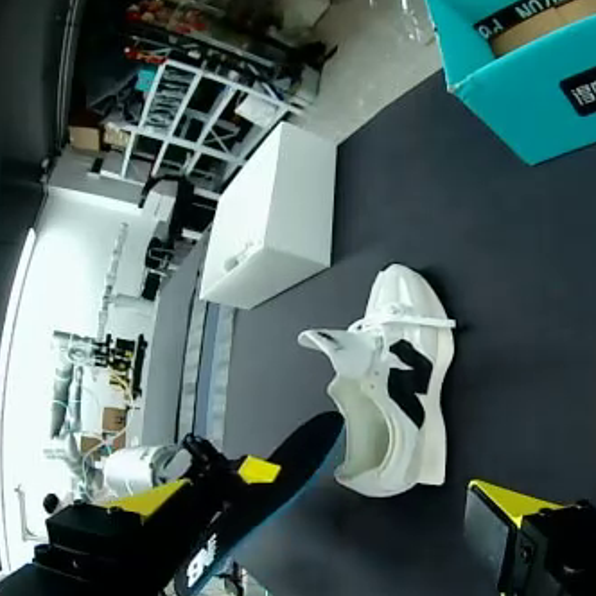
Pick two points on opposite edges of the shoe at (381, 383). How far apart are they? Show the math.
Actual size ≈ 14.5 cm
Edges: (331, 398), (450, 365)
Apparent size = √((450 − 331)² + (398 − 365)²) = 123 px
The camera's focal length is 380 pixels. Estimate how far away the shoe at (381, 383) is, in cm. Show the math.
Distance = focal length × actual size / apparent size = 380 × 14.5 / 123 = 44.8 cm
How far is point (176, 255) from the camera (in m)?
3.609
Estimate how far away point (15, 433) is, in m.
3.266
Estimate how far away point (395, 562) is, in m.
0.444
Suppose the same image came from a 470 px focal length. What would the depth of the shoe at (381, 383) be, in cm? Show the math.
Distance = focal length × actual size / apparent size = 470 × 14.5 / 123 = 55.4 cm
